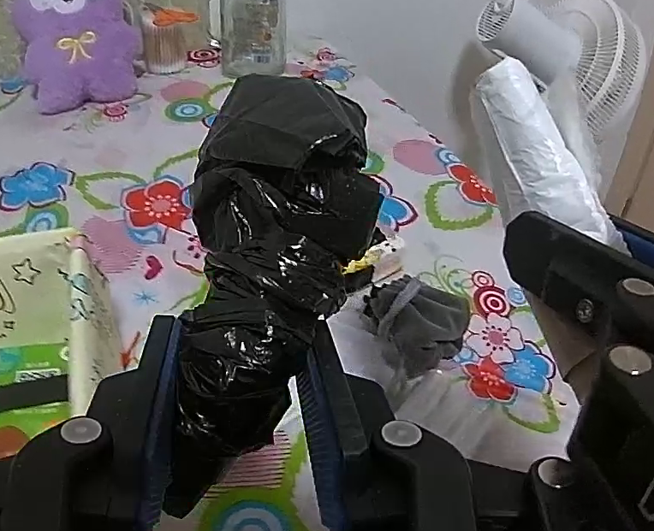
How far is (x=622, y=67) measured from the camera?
63.6cm

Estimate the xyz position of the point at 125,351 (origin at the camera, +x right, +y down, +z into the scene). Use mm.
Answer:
(-118, 54, 297)

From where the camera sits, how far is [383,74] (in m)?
0.83

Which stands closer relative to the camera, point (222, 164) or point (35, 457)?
point (35, 457)

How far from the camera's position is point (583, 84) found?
68.6 cm

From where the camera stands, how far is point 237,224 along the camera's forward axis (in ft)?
0.36

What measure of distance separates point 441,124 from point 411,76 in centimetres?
13.4

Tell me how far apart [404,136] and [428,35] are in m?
0.40

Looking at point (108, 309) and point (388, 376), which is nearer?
point (108, 309)

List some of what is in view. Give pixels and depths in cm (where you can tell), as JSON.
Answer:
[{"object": "flowered desk", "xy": [57, 190], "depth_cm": 40.7}, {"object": "crumpled black plastic bag", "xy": [280, 215], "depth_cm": 10.8}, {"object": "white standing fan", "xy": [571, 53], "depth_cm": 70.1}, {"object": "glass jar", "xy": [252, 23]}, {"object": "gray cloth", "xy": [417, 318], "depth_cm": 29.1}, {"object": "white plastic roll", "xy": [528, 147], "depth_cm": 13.0}]

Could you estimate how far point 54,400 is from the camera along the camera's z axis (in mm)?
228

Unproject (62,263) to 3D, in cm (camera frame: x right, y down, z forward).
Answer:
(-12.9, 0.2, 23.7)

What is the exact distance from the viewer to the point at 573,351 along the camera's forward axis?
114 mm

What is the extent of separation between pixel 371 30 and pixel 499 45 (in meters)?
0.20

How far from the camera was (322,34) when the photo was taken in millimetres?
735

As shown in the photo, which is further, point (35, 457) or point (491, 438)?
point (491, 438)

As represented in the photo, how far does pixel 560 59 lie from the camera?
705 millimetres

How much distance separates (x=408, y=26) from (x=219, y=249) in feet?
2.58
